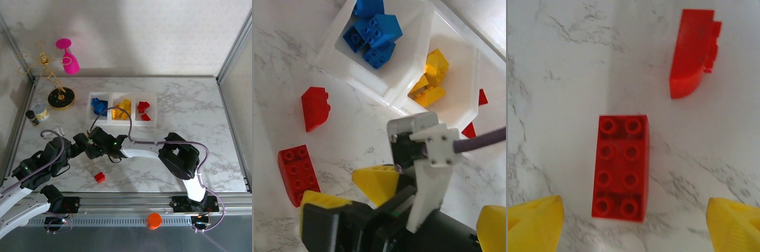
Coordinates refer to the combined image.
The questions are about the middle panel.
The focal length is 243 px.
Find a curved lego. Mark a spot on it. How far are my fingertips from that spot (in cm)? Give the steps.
Where the fingertips would meet: pixel (356, 216), depth ≈ 9.5 cm
Curved lego: pixel (316, 106), depth ≈ 28.3 cm
Ahead = object depth − fingertip depth = 28.3 − 9.5 = 18.8 cm
Right of the fingertips ≈ -4.5 cm
Down from the fingertips ≈ -7.0 cm
Straight-line distance = √(ahead² + right² + down²) = √(18.8² + (-4.5)² + (-7.0)²) = 20.6 cm
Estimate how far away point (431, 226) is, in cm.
17.0
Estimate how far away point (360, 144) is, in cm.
34.3
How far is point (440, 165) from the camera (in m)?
0.147
